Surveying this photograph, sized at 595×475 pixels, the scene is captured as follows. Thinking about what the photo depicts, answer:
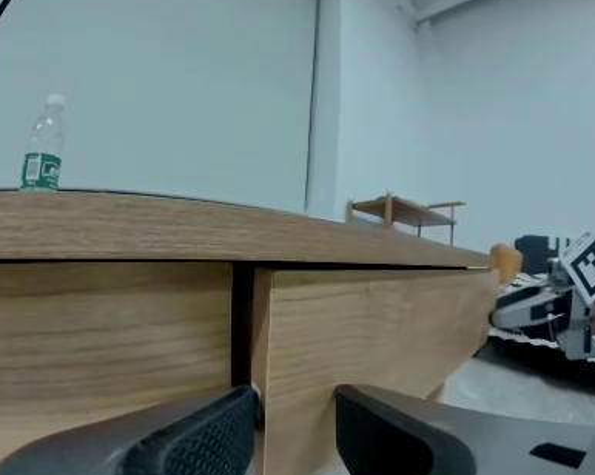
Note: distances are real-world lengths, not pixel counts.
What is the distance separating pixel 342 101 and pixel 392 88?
0.558m

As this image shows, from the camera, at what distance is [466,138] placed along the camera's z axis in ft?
4.934

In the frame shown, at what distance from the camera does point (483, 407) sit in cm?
49.1

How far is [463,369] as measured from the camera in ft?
2.450

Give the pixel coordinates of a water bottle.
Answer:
[42, 148]

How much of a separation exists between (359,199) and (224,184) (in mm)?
687

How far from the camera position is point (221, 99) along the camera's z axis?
3.313 ft

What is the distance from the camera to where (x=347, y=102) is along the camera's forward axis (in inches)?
46.41

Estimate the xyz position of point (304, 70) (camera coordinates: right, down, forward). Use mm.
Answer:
(47, -1013, 1285)

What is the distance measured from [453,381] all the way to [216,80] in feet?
5.299

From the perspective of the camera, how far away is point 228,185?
1040 millimetres

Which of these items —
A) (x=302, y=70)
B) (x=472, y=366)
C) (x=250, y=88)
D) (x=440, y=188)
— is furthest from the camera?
(x=440, y=188)

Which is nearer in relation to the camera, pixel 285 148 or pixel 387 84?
pixel 285 148

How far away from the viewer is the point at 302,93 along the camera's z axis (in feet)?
4.193

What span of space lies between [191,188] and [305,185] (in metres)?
0.607

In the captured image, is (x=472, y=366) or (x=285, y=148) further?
(x=285, y=148)

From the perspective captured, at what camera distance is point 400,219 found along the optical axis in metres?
1.318

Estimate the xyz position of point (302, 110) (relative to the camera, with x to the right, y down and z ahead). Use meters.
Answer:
(0.034, -0.729, 1.277)
